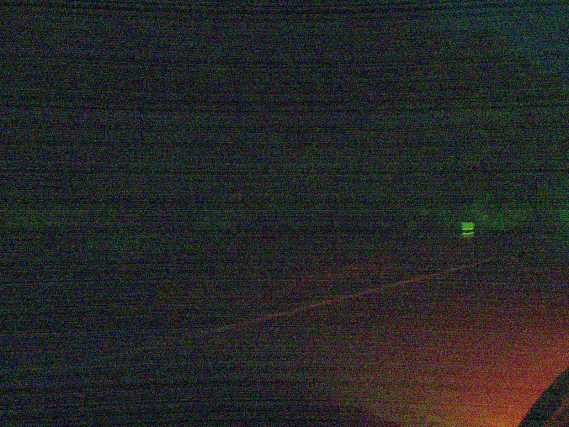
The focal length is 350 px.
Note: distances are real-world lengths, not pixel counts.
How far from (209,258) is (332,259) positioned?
326cm

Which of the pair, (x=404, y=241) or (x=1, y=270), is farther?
(x=404, y=241)

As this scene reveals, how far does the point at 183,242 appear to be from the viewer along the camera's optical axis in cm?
744

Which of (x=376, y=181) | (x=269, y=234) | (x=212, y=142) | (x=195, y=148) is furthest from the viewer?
(x=376, y=181)

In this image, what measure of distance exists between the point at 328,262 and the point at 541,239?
15.2 meters

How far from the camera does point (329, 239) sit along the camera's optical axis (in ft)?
34.3

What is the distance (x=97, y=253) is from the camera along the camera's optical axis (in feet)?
20.4

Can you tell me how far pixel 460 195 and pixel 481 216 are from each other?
1.63 metres

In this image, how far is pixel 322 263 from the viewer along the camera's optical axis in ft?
25.2

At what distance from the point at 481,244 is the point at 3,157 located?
13595mm

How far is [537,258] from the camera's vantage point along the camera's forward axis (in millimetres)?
11135

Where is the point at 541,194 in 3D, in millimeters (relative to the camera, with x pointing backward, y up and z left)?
(-32122, 1628, -23013)

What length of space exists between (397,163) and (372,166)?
112 cm

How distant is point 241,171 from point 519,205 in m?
22.3

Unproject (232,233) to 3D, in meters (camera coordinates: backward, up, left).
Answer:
(-10.02, -0.54, 1.47)

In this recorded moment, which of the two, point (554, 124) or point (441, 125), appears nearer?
point (441, 125)

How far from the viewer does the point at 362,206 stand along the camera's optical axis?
13.3m

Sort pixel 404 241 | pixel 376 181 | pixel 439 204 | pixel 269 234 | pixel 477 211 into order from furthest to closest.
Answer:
pixel 477 211 > pixel 439 204 > pixel 376 181 > pixel 404 241 > pixel 269 234

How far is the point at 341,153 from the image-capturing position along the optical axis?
1517cm

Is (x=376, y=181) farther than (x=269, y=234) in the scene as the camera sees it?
Yes

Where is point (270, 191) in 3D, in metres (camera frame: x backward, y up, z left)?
(-9.33, 0.55, 0.37)

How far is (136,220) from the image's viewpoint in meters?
6.87

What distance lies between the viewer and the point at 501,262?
1007 centimetres
